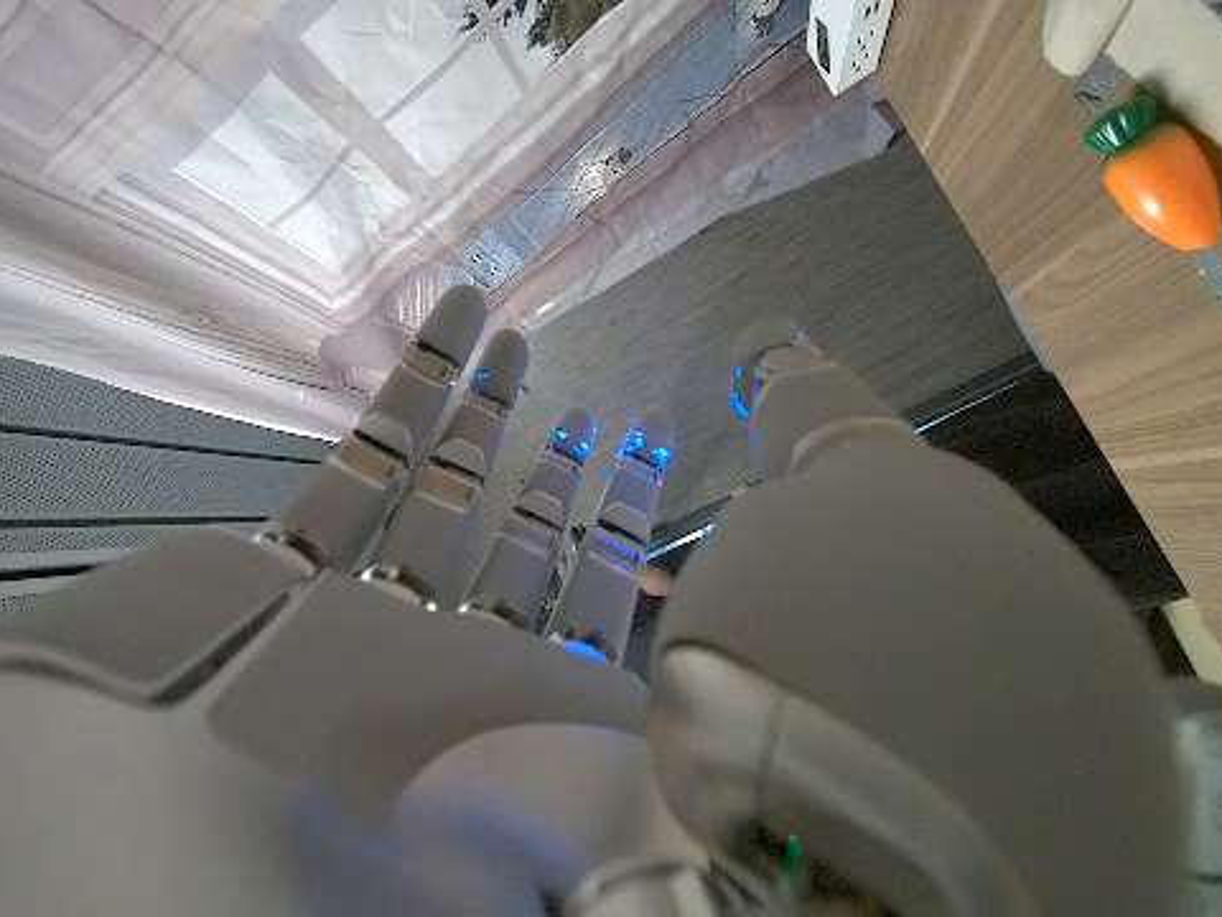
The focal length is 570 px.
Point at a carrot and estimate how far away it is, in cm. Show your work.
Position in the image: (1154, 177)
Edges: (1122, 105), (1194, 248)
Span in pixels = √((1194 − 1122)² + (248 − 105)²) = 160 px
True span ≈ 8.7 cm
Distance from the camera = focal length × true span ÷ span in pixels = 570 × 8.7 ÷ 160 = 31.0 cm
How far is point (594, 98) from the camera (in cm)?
55.1
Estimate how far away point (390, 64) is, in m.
0.43
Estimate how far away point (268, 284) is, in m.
0.57
